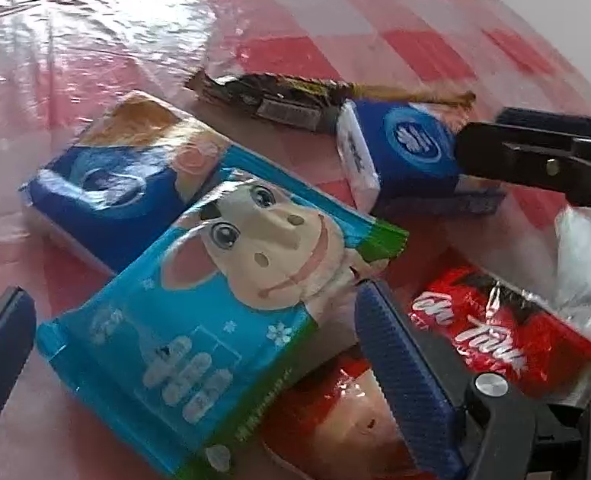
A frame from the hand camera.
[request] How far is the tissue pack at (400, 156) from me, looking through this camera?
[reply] 7.5 in
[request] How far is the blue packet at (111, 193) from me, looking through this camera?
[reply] 6.3 in
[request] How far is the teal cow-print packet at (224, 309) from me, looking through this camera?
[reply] 5.2 in
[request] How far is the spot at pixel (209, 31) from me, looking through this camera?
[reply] 10.1 in
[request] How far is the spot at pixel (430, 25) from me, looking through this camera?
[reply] 12.8 in
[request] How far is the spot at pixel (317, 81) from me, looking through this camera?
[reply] 9.0 in
